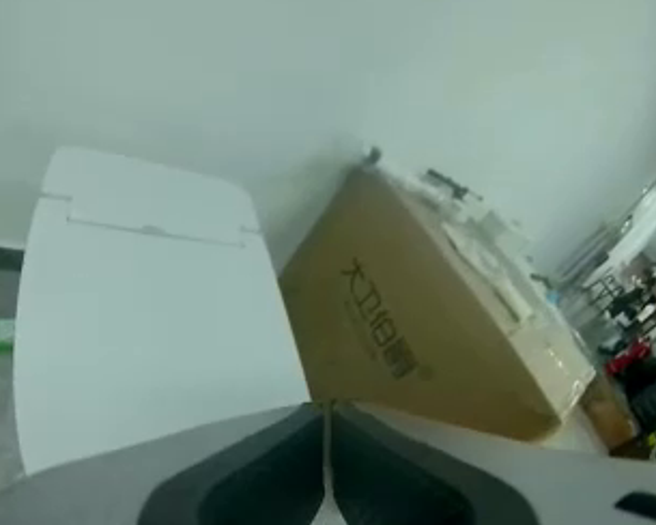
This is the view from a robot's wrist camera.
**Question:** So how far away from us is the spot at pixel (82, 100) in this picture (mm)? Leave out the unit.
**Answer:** 505

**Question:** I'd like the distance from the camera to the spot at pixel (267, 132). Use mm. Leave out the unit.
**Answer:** 746

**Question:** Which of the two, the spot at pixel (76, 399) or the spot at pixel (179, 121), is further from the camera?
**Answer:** spot at pixel (179, 121)

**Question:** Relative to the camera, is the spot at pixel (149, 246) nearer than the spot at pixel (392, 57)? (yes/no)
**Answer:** yes

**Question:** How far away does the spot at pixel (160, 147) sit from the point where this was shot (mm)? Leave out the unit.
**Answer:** 659

